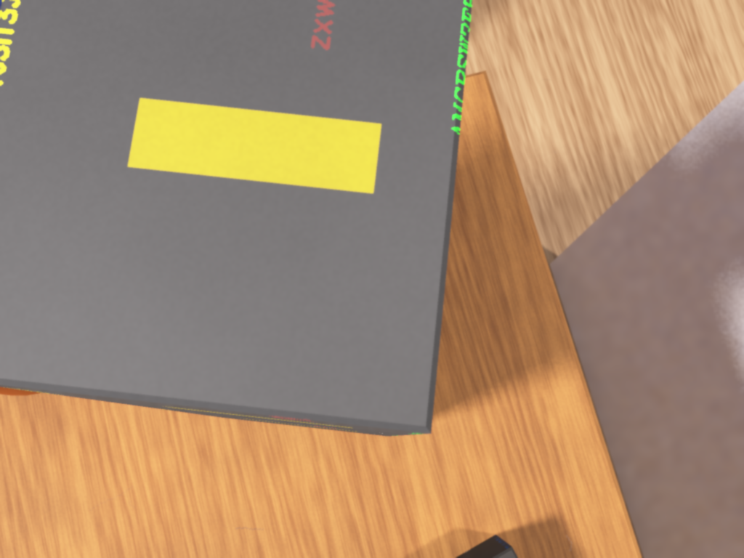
**Range to pixel (x=107, y=282)? Reply in plain English.**
Roughly 10.3 cm.

**Who's closer to the camera, pixel (x=636, y=325) or pixel (x=362, y=11)? Reply in plain English.**
Pixel (x=362, y=11) is nearer.

**Please estimate how far pixel (x=636, y=325) lies from pixel (x=362, y=11). Reply in plain English.**
71.3 cm or so.

**Based on this photo, what's the distance between pixel (x=278, y=235) and pixel (x=233, y=41)? Reply in plain English.**
Looks like 2.8 cm.

